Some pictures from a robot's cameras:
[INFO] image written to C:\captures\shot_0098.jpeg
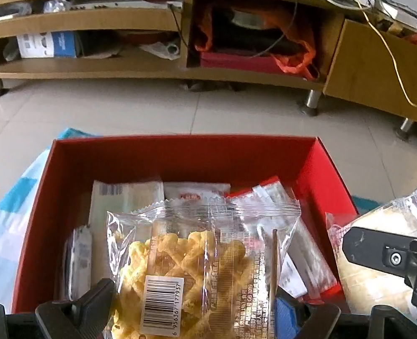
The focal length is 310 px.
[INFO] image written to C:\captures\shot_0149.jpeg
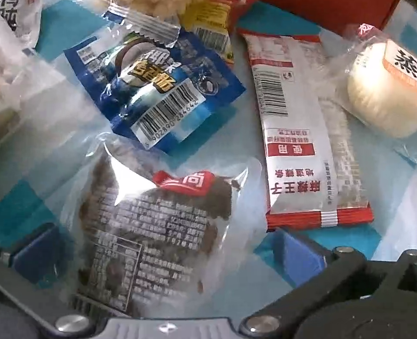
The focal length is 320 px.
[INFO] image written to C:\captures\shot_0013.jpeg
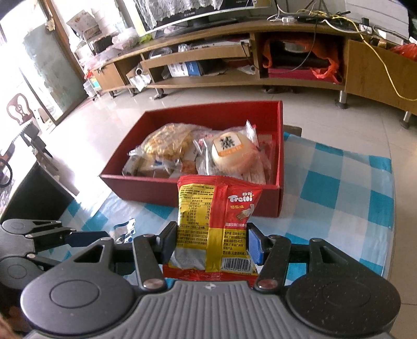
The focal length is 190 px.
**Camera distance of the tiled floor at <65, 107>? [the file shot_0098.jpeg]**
91.0 centimetres.

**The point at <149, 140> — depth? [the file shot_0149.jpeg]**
16.2 centimetres.

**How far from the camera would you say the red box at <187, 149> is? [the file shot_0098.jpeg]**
31.8 centimetres.

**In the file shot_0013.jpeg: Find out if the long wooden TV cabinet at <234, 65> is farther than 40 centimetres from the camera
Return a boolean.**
True

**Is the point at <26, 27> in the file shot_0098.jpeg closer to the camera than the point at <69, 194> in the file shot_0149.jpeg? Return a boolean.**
False

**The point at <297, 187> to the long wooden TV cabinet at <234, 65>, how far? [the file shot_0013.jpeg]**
94.6 centimetres.

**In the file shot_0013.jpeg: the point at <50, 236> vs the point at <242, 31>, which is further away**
The point at <242, 31>.

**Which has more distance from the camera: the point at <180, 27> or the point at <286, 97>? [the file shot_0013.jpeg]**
The point at <180, 27>.

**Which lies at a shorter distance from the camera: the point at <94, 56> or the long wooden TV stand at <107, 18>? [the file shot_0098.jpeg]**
The long wooden TV stand at <107, 18>.

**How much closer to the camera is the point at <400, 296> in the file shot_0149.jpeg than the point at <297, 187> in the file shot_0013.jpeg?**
20.5 centimetres.

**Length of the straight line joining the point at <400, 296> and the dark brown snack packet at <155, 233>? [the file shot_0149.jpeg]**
10.2 centimetres.

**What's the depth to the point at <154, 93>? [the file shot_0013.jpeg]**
132.3 centimetres.

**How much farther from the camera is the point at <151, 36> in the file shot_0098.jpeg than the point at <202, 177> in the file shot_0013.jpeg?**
80.4 centimetres.

